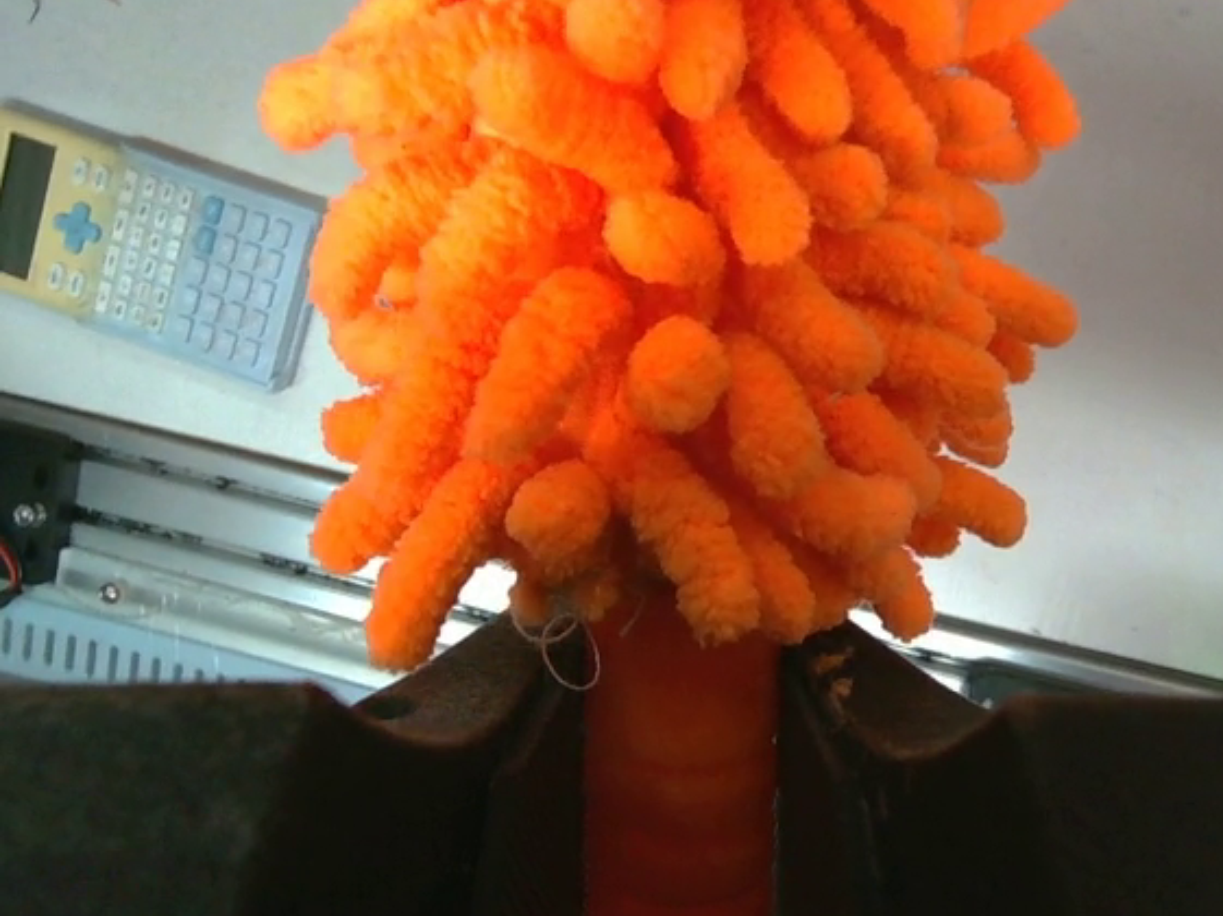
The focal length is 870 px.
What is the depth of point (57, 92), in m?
0.381
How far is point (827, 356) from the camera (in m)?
0.090
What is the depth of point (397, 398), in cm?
8.7
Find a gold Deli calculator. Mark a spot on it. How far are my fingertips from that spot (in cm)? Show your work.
Where the fingertips would meet: pixel (686, 557), depth: about 14.9 cm
Gold Deli calculator: pixel (177, 251), depth: about 36.5 cm
Forward = object depth - fingertip depth = 36.5 - 14.9 = 21.6 cm
Right of the fingertips: about -21.9 cm
Down from the fingertips: about -10.5 cm
Total distance = sqrt(forward^2 + right^2 + down^2) = sqrt(21.6^2 + (-21.9)^2 + (-10.5)^2) = 32.5 cm
